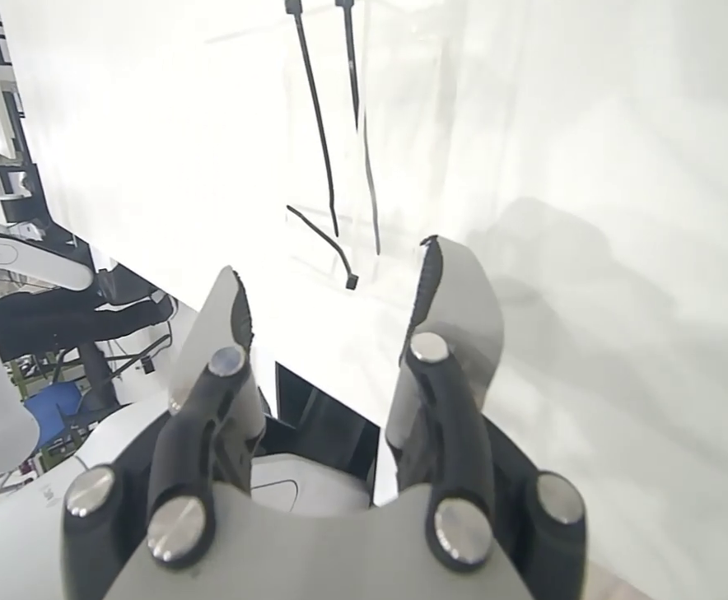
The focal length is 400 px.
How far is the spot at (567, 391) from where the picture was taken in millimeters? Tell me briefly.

141mm, roughly.

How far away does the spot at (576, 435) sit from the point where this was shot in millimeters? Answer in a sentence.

I'd estimate 144mm.

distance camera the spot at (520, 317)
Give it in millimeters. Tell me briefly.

Looks like 143mm.

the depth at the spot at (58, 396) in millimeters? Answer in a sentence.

The spot at (58, 396) sits about 2495mm away.

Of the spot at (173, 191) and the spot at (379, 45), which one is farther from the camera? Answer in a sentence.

The spot at (173, 191) sits farther back.

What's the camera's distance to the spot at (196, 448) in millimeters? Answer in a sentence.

Its depth is about 68mm.

